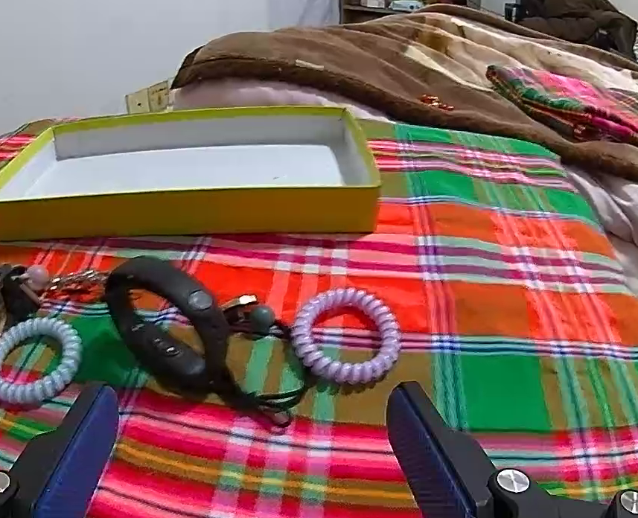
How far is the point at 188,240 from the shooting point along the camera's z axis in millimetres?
278

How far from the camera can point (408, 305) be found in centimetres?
23.7

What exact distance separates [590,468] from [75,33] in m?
1.299

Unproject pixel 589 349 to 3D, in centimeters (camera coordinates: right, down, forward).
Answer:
(14.8, 4.6, 21.2)

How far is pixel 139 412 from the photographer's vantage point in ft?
0.569

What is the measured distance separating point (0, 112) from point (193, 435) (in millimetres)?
1066

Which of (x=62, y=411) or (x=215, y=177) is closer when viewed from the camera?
(x=62, y=411)

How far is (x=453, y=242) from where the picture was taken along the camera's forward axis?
284 millimetres

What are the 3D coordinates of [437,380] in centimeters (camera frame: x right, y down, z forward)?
(5.5, 5.4, 19.9)

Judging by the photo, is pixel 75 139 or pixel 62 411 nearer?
pixel 62 411

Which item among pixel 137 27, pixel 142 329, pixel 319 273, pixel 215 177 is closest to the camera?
pixel 142 329

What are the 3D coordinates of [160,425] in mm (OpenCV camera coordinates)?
(-63, 68, 170)

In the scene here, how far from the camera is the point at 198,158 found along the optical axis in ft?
1.230

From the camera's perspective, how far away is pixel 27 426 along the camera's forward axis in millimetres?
163

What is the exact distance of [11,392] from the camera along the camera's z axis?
16.8 cm

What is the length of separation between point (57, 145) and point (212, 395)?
0.328 metres

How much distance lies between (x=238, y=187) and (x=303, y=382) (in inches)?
4.98

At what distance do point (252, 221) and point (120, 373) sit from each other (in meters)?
0.128

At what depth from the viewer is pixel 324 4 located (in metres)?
2.103

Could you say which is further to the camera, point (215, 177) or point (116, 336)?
point (215, 177)

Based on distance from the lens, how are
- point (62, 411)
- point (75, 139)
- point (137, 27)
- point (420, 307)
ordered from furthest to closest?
point (137, 27), point (75, 139), point (420, 307), point (62, 411)

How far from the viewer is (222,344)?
17.4 cm

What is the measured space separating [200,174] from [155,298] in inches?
5.64
